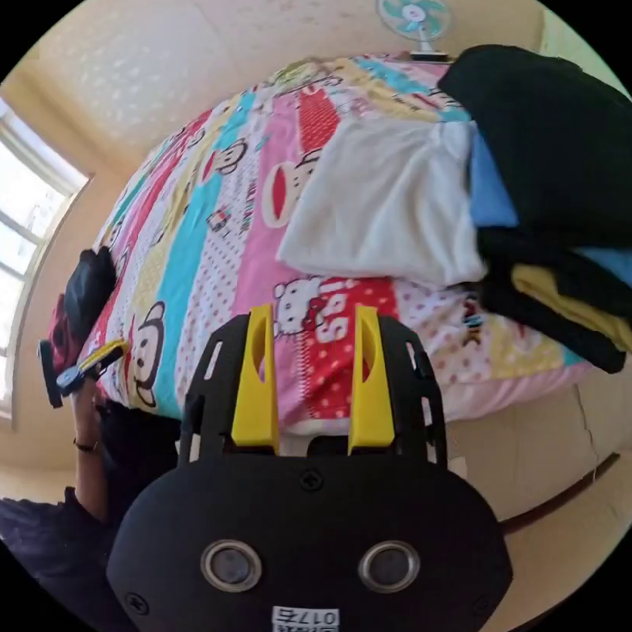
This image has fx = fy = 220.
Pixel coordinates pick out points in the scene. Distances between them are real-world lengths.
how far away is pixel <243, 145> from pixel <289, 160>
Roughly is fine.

27 cm

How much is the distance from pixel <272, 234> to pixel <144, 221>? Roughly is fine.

61 cm

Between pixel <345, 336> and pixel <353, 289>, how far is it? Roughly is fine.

6 cm

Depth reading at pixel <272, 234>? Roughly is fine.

33 cm

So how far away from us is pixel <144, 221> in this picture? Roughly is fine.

57 cm

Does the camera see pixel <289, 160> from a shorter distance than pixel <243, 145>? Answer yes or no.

yes

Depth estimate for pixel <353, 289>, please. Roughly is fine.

26 cm

